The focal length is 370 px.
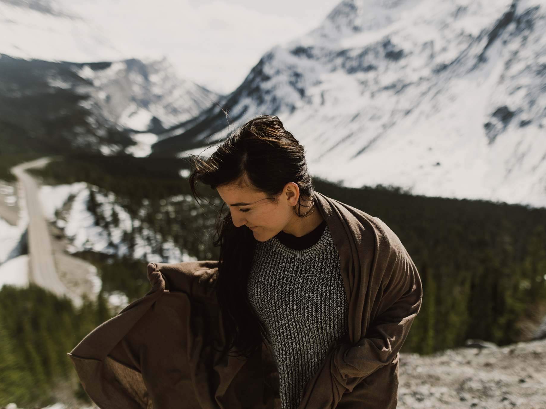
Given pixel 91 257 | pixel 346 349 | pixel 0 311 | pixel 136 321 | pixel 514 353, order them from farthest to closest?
pixel 91 257 → pixel 0 311 → pixel 514 353 → pixel 136 321 → pixel 346 349

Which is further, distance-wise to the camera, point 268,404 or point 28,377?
point 28,377

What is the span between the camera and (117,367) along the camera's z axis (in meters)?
2.52

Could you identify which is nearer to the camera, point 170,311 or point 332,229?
point 332,229

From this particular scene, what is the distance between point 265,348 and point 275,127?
1645mm

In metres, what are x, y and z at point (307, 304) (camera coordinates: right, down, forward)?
(0.21, 0.60, 2.18)

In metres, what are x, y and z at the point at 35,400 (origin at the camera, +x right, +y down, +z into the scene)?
(-8.64, 7.16, 13.73)

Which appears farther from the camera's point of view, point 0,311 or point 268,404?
point 0,311

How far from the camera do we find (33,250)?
6209cm

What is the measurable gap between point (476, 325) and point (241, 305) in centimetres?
2860

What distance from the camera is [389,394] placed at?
218cm

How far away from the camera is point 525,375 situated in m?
5.52

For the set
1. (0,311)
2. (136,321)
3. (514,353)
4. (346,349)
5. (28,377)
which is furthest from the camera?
(0,311)

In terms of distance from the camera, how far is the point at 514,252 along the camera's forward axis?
223ft

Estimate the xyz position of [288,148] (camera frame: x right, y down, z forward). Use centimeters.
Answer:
(9, -31, 200)

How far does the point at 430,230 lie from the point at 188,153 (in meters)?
75.8

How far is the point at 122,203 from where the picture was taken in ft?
252

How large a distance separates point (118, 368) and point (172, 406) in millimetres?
452

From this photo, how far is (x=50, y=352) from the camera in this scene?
19.4 meters

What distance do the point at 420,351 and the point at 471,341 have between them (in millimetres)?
15031

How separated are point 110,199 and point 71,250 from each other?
55.2 feet

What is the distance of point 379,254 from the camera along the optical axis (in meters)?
2.00

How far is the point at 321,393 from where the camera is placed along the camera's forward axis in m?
2.08
